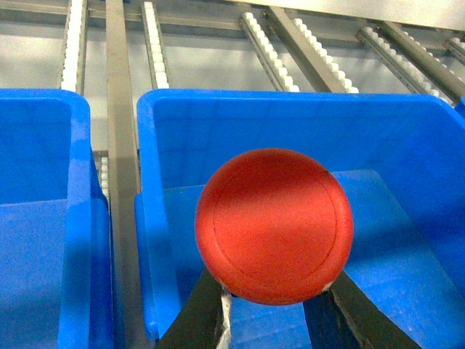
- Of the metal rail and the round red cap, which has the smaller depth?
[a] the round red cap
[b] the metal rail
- a
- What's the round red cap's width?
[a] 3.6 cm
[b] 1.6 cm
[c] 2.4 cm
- a
